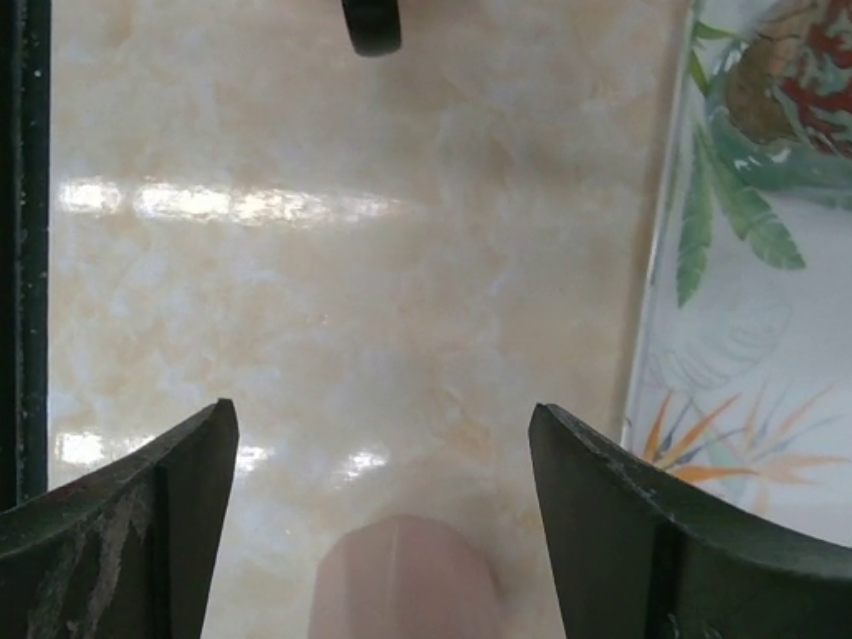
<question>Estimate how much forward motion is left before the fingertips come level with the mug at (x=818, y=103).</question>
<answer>Around 9 centimetres to go.</answer>
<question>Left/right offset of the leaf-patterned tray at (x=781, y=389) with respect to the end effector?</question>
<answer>Looks like 17 centimetres to the right.</answer>
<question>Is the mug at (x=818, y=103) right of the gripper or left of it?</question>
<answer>Right, as far as I can tell.</answer>
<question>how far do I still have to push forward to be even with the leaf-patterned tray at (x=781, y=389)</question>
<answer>Approx. 8 centimetres.</answer>
